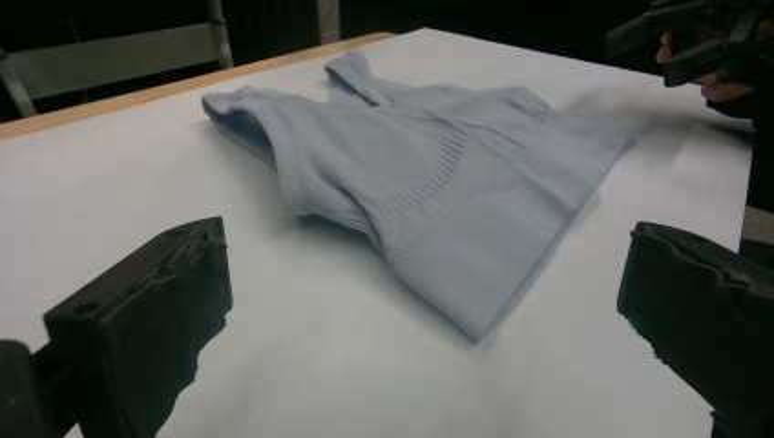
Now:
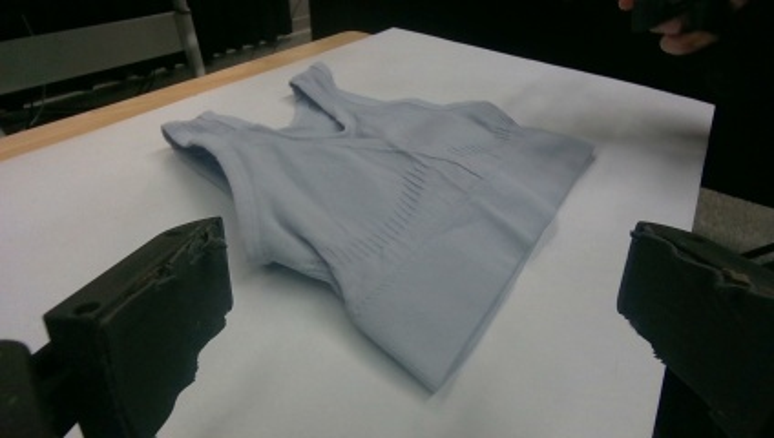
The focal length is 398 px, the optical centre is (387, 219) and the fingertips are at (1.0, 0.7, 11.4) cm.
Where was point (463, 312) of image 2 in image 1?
[506, 268]
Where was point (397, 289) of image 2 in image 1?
[437, 241]
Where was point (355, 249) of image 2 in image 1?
[394, 202]
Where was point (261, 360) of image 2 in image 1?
[298, 305]
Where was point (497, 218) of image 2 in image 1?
[538, 184]
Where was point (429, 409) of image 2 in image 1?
[473, 358]
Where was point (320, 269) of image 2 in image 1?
[359, 219]
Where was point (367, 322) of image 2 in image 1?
[407, 269]
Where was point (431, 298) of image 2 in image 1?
[473, 252]
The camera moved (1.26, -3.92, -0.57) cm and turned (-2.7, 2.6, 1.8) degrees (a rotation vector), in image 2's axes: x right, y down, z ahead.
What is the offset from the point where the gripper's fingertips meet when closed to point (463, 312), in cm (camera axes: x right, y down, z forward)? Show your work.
Match in image 1: (506, 268)
Lens distortion: small
Corrected for the turn = (506, 268) rotated by (2.7, -2.6, -1.8) degrees = (487, 245)
Shift in y = 245 - 312 = -67 px
Pixels from centre = 245 - 219 = 26 px
Depth = (focal length * move down - pixels from centre * move ahead) / shift = (398 * (-3.92) - 26 * (-0.57)) / (-67) = (-1560.16 - (-14.82)) / (-67) = -1545.34 / (-67) = 23.1 cm
Right of the camera = (x - centre x) * depth / focal length = (463 - 387) * 23.1 / 398 = 4.4 cm
Down from the camera = (y - centre y) * depth / focal length = (312 - 219) * 23.1 / 398 = 5.4 cm
From the fingertips = (right, down, depth) - fingertips = (4.4, 5.4, 23.1) - (1.0, 0.7, 11.4) = (3.4, 4.7, 11.7) cm
If I closed now, would that point be between the fingertips? no
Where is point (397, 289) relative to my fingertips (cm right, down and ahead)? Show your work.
Match in image 1: (437, 241)
Lens distortion: small
Corrected for the turn = (437, 241) rotated by (2.7, -2.6, -1.8) degrees = (419, 221)
Shift in y = 221 - 289 = -68 px
Pixels from centre = 221 - 219 = 2 px
Depth = (focal length * move down - pixels from centre * move ahead) / shift = (398 * (-3.92) - 2 * (-0.57)) / (-68) = (-1560.16 - (-1.14)) / (-68) = -1559.02 / (-68) = 22.9 cm
Right of the camera = (x - centre x) * depth / focal length = (397 - 387) * 22.9 / 398 = 0.6 cm
Down from the camera = (y - centre y) * depth / focal length = (289 - 219) * 22.9 / 398 = 4.0 cm
From the fingertips = (right, down, depth) - fingertips = (0.6, 4.0, 22.9) - (1.0, 0.7, 11.4) = (-0.4, 3.3, 11.5) cm
If I closed now, would that point be between the fingertips? no
